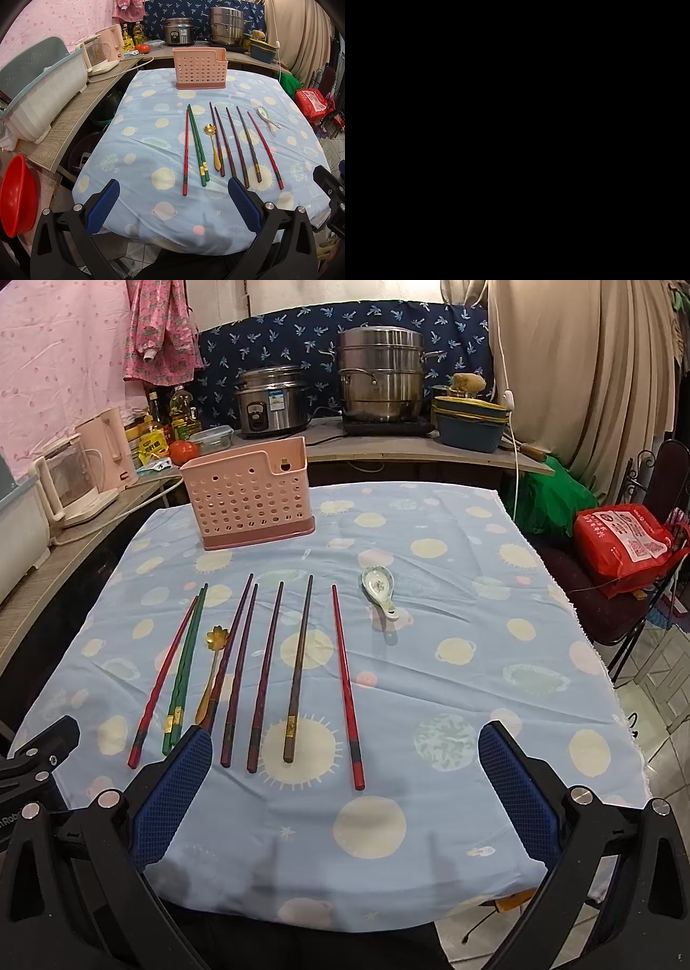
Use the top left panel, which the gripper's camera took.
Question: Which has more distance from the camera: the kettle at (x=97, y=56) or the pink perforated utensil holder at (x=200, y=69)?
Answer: That would be the kettle.

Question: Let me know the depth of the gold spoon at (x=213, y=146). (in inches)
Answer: I'd estimate 11.1 inches.

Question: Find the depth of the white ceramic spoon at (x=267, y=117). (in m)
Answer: That's 0.320 metres.

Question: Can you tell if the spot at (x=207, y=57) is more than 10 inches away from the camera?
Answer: yes

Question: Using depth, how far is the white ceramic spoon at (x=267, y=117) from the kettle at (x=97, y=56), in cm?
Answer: 77.7 centimetres

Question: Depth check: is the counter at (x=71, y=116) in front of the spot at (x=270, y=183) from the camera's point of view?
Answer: no

